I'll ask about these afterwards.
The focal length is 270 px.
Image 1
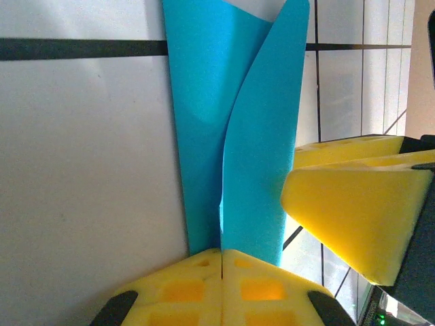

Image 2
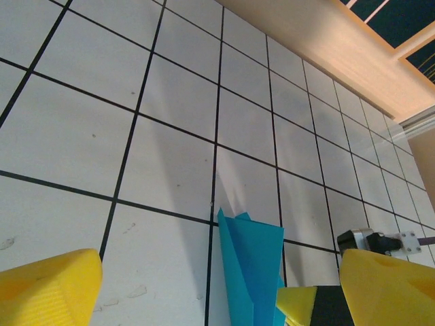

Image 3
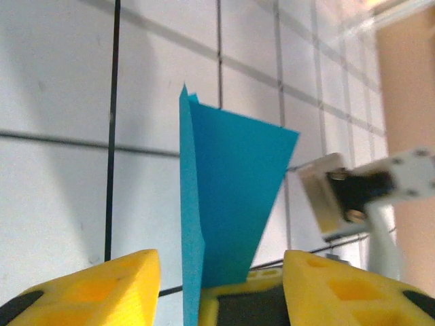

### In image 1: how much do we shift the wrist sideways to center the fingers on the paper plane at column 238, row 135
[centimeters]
Right 0.6 cm.

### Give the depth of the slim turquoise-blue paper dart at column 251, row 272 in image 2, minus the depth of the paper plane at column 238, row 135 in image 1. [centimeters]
15.3 cm.

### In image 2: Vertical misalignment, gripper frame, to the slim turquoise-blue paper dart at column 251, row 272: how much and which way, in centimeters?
Down 12.7 cm.

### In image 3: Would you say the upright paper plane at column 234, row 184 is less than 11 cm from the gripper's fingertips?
Yep.

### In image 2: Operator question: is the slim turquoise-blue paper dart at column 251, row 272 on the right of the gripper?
Yep.

